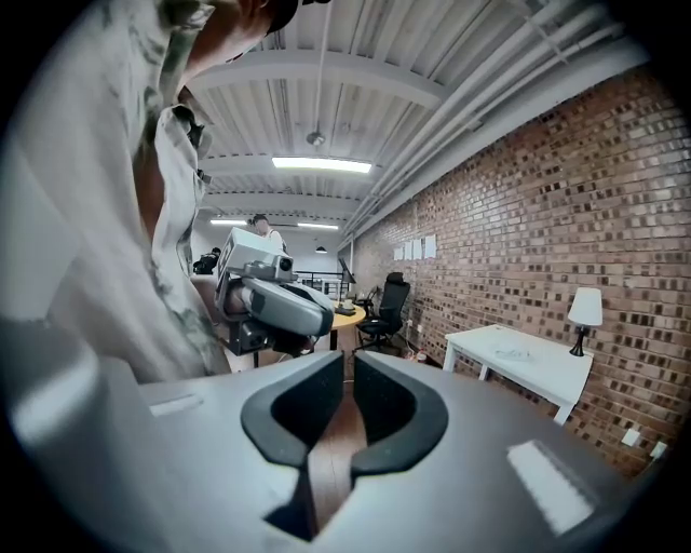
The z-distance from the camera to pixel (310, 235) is 4.66 m.
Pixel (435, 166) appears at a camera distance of 1.72 m.
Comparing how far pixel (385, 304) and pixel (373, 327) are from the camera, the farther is pixel (385, 304).
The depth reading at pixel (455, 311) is 1.46 m.
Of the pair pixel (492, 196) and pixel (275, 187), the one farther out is pixel (275, 187).
